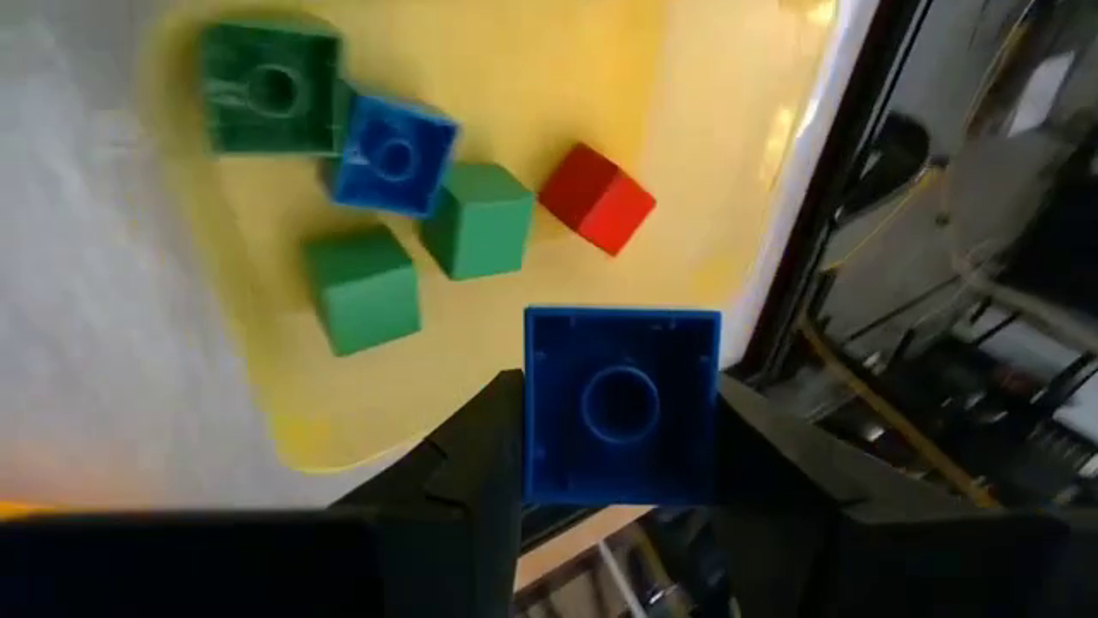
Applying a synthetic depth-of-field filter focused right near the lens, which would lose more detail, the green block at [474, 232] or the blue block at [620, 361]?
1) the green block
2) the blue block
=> 1) the green block
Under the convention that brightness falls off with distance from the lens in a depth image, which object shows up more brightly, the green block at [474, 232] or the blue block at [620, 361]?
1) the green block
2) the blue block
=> 2) the blue block
